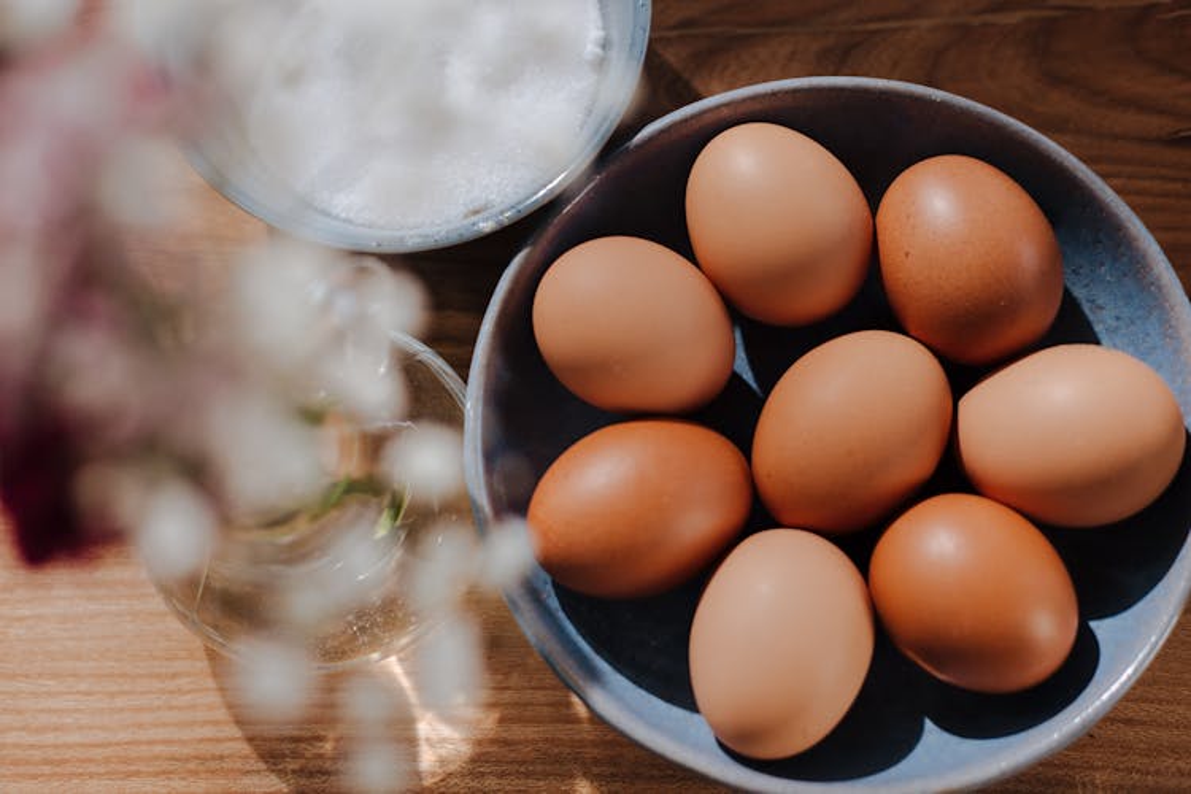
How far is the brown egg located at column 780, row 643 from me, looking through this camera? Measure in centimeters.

39.2 cm.

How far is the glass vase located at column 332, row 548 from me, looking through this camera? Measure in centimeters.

44.5 cm.

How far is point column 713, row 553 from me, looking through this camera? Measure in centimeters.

42.1 cm.

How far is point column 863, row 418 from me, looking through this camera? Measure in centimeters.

40.0 cm.

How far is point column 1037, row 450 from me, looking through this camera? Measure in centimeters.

39.8 cm.

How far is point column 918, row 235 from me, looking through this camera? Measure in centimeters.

41.2 cm.

